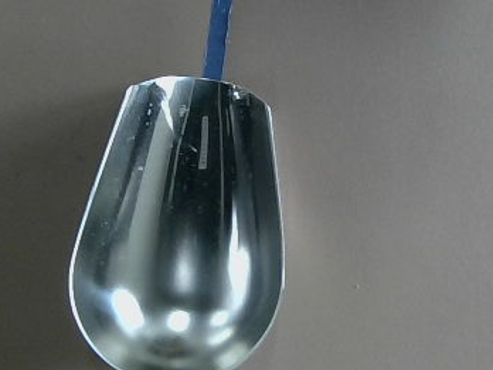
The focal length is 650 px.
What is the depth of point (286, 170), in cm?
34.4
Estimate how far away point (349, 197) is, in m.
0.345
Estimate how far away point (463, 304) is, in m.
0.349
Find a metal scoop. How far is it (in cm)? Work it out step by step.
Location: (176, 260)
Edge pixels: (69, 278), (266, 330)
Size in the image = sqrt((266 - 69)^2 + (330 - 278)^2) = 204 px
Real size: about 9.4 cm
Depth = focal length * real size / size in the image = 650 * 9.4 / 204 = 30.0 cm
